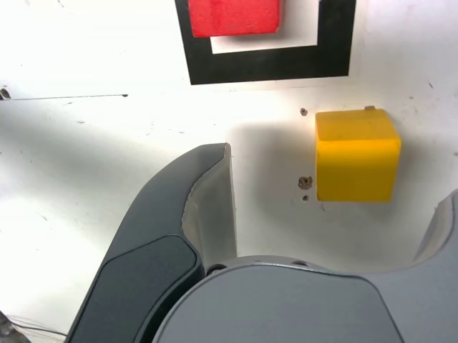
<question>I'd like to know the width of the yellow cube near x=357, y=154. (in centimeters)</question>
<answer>About 4 centimeters.</answer>
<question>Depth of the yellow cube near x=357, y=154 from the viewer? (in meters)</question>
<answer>About 0.14 meters.</answer>
